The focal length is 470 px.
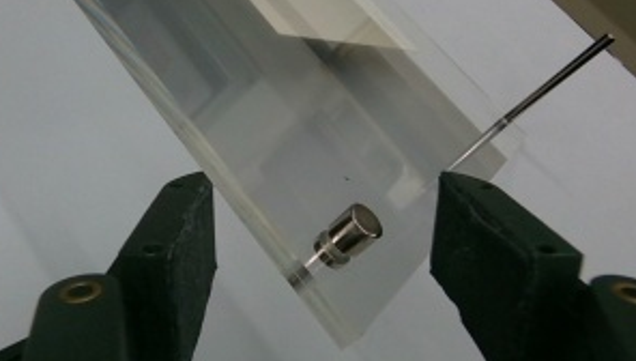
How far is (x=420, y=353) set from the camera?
0.601ft

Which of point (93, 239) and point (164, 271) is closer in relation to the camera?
point (164, 271)

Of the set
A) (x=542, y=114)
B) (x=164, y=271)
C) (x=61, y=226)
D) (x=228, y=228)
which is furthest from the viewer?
(x=542, y=114)

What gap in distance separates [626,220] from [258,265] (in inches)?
9.15

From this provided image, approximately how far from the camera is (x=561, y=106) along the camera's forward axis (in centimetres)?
33.1

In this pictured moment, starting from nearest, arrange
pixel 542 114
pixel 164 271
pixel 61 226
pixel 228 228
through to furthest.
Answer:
pixel 164 271 → pixel 61 226 → pixel 228 228 → pixel 542 114

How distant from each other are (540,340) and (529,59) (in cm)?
32.4

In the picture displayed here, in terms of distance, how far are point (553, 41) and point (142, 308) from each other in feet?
1.34

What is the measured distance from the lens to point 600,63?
1.330 ft

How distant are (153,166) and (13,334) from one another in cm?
7.3

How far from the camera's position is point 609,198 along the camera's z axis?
0.29m

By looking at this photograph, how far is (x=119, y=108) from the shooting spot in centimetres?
18.4

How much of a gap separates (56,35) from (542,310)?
7.93 inches

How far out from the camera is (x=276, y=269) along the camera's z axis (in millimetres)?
177

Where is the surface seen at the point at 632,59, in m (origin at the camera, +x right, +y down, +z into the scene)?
(0.826, -0.320, 1.281)

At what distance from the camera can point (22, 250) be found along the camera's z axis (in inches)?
5.82

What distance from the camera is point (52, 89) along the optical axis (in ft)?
0.57

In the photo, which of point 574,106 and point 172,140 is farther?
point 574,106

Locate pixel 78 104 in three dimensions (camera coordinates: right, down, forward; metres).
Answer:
(-0.094, -0.030, 0.176)

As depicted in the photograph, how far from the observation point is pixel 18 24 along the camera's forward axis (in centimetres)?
18.2

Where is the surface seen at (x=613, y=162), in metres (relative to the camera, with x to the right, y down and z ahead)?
(0.193, -0.012, 0.320)

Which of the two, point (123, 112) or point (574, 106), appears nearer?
point (123, 112)

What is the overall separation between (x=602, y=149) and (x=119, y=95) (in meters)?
0.30
